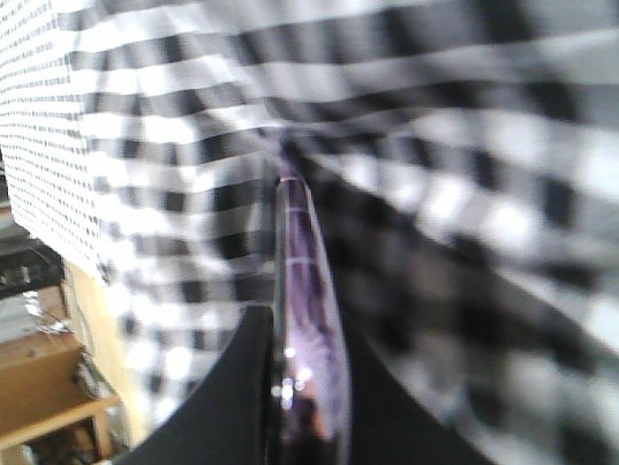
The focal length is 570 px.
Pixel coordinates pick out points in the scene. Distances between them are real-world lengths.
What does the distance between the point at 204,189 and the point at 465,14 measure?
5.62 inches

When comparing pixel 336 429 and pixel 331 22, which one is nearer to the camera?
pixel 336 429

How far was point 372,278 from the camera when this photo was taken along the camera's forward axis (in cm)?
20.2

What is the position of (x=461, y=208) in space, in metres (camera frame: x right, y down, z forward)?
(0.043, -0.007, 0.161)

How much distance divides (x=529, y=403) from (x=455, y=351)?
1.02 inches

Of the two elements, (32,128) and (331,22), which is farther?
(32,128)

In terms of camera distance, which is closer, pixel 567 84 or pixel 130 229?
pixel 567 84

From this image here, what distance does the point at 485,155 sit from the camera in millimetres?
150

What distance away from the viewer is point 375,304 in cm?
20.4

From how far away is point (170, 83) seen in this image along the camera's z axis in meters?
0.22

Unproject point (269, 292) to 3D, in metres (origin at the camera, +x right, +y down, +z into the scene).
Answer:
(-0.018, 0.027, 0.252)

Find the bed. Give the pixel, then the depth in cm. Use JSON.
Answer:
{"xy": [500, 121], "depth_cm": 14.3}

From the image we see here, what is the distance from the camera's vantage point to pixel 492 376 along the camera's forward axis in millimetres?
171

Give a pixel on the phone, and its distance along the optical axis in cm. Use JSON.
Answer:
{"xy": [310, 295], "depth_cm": 11.2}

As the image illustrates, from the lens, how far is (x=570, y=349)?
15.0 cm

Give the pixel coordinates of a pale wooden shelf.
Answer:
[5, 399]

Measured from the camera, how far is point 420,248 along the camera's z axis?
0.598 ft

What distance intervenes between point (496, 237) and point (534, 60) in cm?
5.1

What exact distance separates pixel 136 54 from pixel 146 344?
146mm

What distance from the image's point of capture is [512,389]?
0.17 meters
